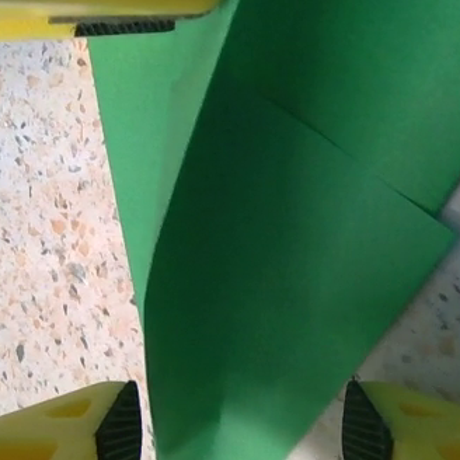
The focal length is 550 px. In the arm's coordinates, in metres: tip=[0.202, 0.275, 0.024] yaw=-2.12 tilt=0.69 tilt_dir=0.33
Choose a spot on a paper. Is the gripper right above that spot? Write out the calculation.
Paper: at (344, 73)
Spot straight below the gripper: (284, 380)
Gap right in the picture ≈ 0.014 m
Gap up in the picture ≈ 0.056 m
Picture right, in the arm's axes = (cos(yaw), sin(yaw)) = (cos(-2.12), sin(-2.12)) = (-0.522, -0.853)
Picture up, in the arm's axes = (-sin(yaw), cos(yaw)) = (0.853, -0.522)
Move = gap right · picture right + gap up · picture up = 0.014 · (-0.522, -0.853) + 0.056 · (0.853, -0.522) = (0.040, -0.041) m
New position = tip + move = (0.202, 0.275) + (0.040, -0.041) = (0.242, 0.234) m
Length of the move = √(0.040² + (-0.041)²) = 0.057 m
Lined up (within 0.02 m)? 0.057 ≥ 0.02, so no
